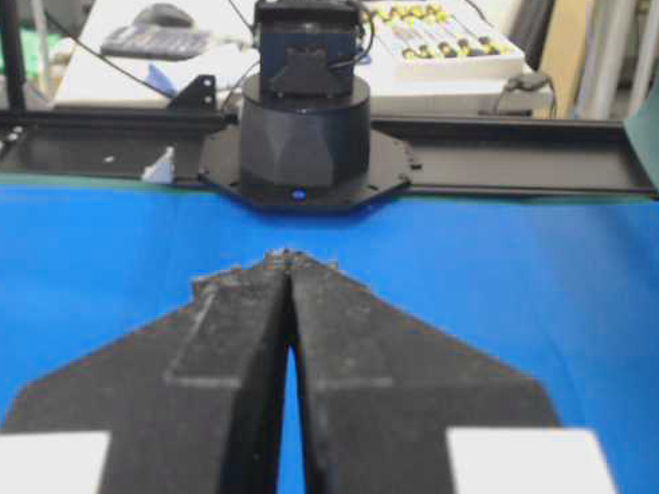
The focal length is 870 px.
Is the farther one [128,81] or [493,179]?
[128,81]

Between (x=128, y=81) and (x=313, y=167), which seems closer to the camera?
(x=313, y=167)

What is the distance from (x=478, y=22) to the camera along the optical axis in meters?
1.42

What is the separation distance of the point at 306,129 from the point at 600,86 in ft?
7.24

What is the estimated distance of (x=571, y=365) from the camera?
638mm

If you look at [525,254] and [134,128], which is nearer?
[525,254]

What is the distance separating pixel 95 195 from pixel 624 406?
505mm

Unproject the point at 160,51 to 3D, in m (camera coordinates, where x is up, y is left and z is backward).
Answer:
(0.308, 0.267, -1.351)

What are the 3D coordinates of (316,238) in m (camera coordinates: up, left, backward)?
(0.008, 0.012, -0.773)

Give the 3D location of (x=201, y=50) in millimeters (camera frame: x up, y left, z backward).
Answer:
(311, 202, -1359)

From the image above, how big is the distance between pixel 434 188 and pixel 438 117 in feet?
0.57

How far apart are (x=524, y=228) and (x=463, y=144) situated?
205mm

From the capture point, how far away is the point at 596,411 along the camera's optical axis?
0.60 meters

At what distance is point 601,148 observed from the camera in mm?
997

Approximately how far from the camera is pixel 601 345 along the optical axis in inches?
26.07

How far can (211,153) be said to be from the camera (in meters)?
0.88

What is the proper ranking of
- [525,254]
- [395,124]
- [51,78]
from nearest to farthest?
[525,254]
[395,124]
[51,78]

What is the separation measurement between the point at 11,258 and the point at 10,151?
26.0cm

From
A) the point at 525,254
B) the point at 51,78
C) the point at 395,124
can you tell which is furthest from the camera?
the point at 51,78

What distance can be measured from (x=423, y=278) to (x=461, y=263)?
4.4 centimetres

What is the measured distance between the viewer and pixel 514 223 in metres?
0.82

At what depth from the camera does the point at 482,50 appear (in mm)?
1301

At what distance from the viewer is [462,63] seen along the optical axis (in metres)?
1.25
